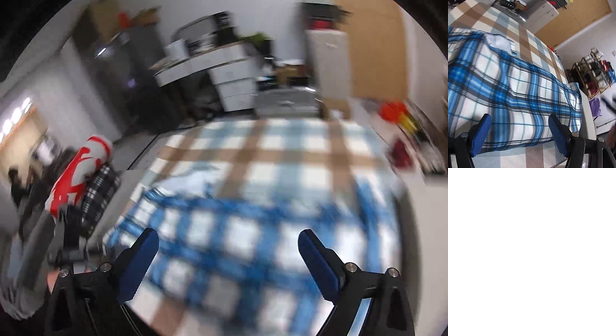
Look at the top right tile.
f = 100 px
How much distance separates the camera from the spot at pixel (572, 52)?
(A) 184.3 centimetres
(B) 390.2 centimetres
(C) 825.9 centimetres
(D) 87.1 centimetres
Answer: (A) 184.3 centimetres
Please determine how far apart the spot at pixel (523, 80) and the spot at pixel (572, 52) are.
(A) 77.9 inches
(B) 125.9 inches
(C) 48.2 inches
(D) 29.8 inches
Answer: (A) 77.9 inches
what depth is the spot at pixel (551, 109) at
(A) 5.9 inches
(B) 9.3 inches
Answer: (B) 9.3 inches
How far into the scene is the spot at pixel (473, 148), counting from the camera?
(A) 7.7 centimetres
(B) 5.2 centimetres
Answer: (B) 5.2 centimetres
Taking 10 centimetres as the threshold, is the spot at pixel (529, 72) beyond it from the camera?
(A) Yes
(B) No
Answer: (A) Yes
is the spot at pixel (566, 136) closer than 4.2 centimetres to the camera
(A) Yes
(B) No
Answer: (B) No
